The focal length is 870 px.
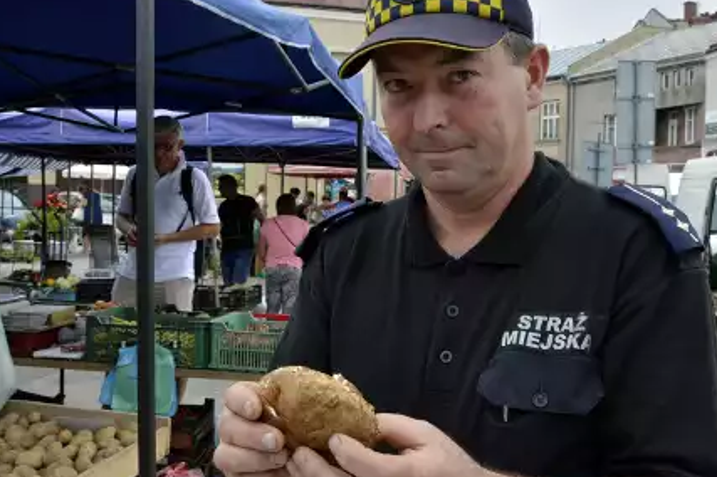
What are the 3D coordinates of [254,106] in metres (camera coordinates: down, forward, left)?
(-1.08, 7.20, 0.85)

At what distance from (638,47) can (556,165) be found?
4643cm

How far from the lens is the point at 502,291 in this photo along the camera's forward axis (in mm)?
1448

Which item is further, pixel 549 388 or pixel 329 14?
pixel 329 14

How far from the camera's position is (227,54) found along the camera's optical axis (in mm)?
6025

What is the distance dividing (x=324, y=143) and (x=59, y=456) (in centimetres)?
834

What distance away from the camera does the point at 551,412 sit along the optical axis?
133 cm

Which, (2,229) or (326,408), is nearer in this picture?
(326,408)

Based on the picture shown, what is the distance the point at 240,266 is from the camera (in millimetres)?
14655

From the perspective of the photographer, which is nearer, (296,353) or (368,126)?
(296,353)

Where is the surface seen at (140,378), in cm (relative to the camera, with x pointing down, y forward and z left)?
(60, 382, 94)

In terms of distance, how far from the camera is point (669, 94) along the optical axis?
1588 inches

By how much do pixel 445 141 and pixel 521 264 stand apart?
0.80 feet

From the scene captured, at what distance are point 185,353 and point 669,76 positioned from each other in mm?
39734

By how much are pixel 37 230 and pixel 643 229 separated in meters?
24.0

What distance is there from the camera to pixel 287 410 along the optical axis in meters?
1.30

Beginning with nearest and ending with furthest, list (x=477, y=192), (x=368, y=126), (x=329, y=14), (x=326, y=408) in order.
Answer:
(x=326, y=408) → (x=477, y=192) → (x=368, y=126) → (x=329, y=14)

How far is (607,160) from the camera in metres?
12.6

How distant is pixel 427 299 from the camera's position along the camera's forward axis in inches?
59.5

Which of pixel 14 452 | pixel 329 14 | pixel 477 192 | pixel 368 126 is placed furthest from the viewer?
pixel 329 14

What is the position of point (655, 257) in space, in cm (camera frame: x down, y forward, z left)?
(3, 136, -48)

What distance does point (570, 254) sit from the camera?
1.43 meters

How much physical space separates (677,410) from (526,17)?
28.6 inches
